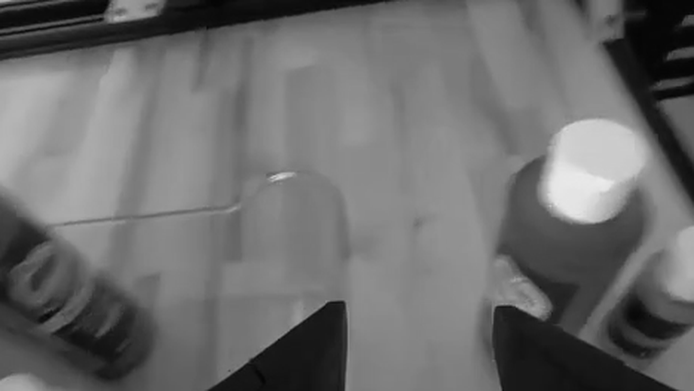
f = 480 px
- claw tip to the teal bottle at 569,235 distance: 7.6 cm.
